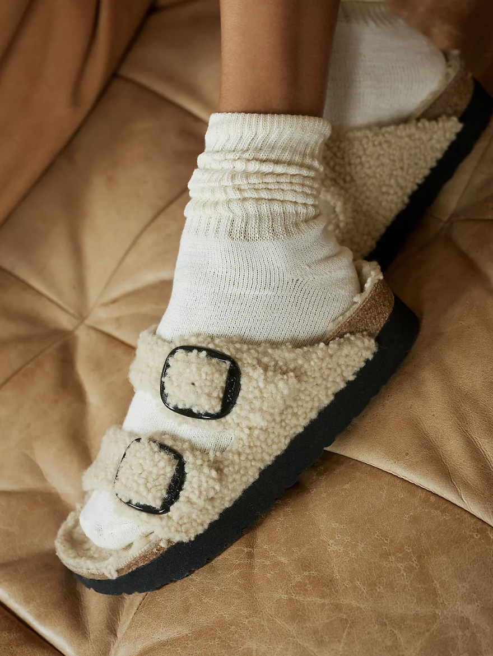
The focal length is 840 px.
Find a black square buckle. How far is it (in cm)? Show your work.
Location: (228, 385)
Edge pixels: (161, 380), (239, 387)
Apparent size = sqrt((239 - 161)^2 + (387 - 380)^2) = 78 px
True size: about 4.4 cm
Depth = focal length * true size / apparent size = 840 * 4.4 / 78 = 47.4 cm
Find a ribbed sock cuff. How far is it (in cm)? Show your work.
Location: (257, 176)
Edge pixels: (185, 231), (326, 120)
Apparent size = sqrt((326 - 185)^2 + (231 - 120)^2) = 179 px
True size: about 10.2 cm
Depth = focal length * true size / apparent size = 840 * 10.2 / 179 = 47.9 cm
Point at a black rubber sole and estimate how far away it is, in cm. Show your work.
Location: (278, 467)
Edge pixels: (103, 594), (418, 328)
Apparent size = sqrt((418 - 103)^2 + (594 - 328)^2) = 412 px
True size: about 24.1 cm
Depth = focal length * true size / apparent size = 840 * 24.1 / 412 = 49.1 cm
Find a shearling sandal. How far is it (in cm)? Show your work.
Location: (253, 427)
Edge pixels: (72, 568), (397, 298)
Apparent size = sqrt((397 - 72)^2 + (568 - 298)^2) = 423 px
True size: about 24.2 cm
Depth = focal length * true size / apparent size = 840 * 24.2 / 423 = 48.1 cm
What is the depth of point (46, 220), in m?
0.64
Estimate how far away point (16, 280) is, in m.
0.64
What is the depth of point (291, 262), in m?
0.48
